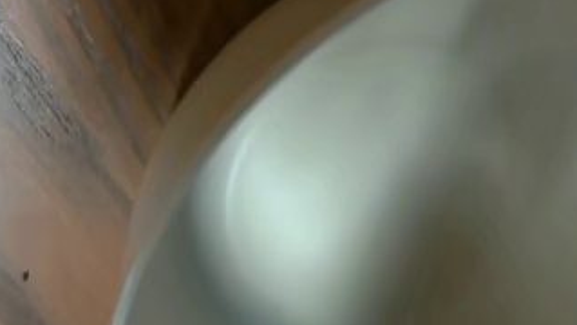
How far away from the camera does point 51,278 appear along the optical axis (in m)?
0.160

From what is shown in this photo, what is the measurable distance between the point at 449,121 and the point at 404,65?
2.5 cm

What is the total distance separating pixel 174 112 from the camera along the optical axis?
0.491ft

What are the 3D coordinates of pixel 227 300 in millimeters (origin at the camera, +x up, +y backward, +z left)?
(-41, -172, 18)

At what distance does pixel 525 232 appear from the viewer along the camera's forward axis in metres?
0.189

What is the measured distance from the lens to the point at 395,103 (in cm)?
16.8

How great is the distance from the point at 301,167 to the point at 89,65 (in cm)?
6.5

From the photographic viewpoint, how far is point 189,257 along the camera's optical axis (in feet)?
0.522

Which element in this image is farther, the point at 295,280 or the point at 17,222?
the point at 295,280

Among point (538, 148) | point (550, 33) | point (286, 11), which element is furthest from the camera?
point (538, 148)

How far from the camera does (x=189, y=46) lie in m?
0.144

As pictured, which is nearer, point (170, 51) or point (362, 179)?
point (170, 51)

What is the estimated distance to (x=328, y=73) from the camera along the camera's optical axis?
0.156 m

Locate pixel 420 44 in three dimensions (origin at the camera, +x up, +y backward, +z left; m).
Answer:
(0.031, -0.158, -0.034)

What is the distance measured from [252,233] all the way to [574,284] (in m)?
0.098

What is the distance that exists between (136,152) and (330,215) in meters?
0.062

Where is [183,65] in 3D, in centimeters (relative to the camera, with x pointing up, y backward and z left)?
(2.4, -14.6, 2.6)

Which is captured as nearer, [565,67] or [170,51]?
[170,51]

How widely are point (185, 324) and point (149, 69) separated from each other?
0.068m

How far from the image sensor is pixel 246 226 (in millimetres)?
170

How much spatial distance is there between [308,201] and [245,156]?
2.7 centimetres

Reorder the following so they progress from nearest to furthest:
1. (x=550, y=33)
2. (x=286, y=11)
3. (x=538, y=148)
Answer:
(x=286, y=11) → (x=550, y=33) → (x=538, y=148)

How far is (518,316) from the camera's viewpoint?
18.9cm
